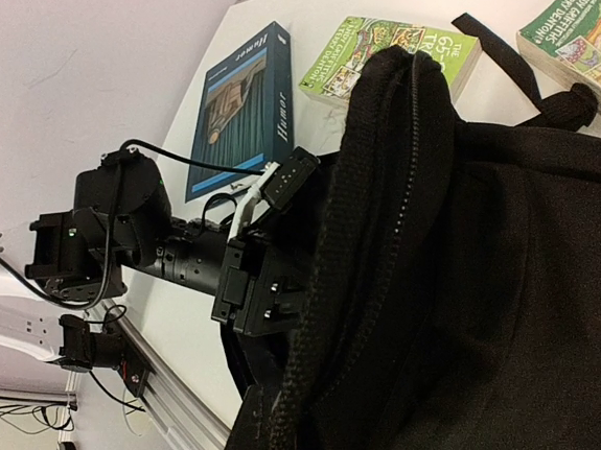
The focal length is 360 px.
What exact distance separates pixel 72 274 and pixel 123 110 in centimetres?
50.2

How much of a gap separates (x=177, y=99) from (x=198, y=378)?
569mm

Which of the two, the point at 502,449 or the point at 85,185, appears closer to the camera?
the point at 502,449

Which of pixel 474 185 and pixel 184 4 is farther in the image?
pixel 184 4

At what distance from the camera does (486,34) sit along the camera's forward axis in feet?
1.061

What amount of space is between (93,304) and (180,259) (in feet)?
0.311

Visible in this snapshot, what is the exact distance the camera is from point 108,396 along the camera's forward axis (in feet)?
1.919

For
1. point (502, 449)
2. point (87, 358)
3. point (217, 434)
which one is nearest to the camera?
point (502, 449)

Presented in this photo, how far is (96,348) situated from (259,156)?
0.422m

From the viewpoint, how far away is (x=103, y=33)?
56.0 cm

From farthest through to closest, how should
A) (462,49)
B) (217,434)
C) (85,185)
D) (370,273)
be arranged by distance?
(217,434)
(462,49)
(85,185)
(370,273)

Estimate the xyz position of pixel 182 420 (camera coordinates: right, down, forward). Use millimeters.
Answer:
(-163, 277, 439)

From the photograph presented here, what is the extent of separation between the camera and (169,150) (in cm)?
67.3

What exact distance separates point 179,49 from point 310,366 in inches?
30.73

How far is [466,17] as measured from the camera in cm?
34.7

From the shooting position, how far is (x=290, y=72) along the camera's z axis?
0.505 meters

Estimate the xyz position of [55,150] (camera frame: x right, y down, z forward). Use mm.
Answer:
(-460, -139, 561)

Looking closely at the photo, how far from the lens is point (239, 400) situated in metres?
0.404

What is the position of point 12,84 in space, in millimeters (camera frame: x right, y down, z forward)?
(-511, -250, 461)

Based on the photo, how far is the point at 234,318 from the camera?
25.4 centimetres

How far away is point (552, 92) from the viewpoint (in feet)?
0.894

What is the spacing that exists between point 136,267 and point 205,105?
0.365 m
